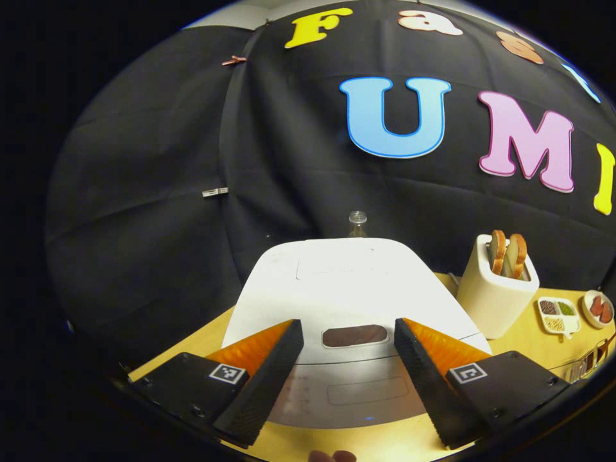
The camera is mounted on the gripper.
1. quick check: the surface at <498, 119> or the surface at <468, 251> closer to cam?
the surface at <498, 119>
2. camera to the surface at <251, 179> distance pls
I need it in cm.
75.4 centimeters
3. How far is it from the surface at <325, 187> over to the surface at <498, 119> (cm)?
58.3 centimeters
